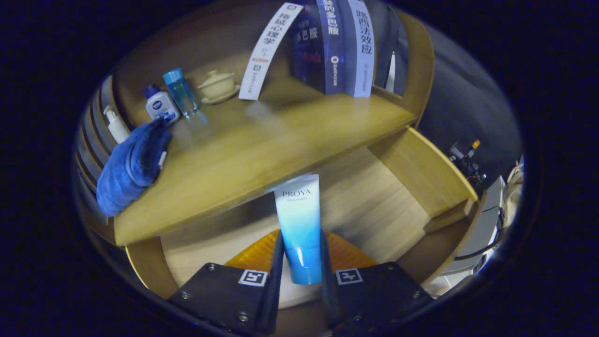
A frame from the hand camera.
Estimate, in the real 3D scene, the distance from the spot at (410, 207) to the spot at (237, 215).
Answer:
around 28.2 cm
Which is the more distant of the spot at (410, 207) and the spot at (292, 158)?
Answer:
the spot at (410, 207)
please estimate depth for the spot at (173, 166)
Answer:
around 14.6 cm
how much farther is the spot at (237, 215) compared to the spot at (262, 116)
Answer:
around 3.6 cm
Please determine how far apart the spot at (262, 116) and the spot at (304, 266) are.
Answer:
around 20.2 cm
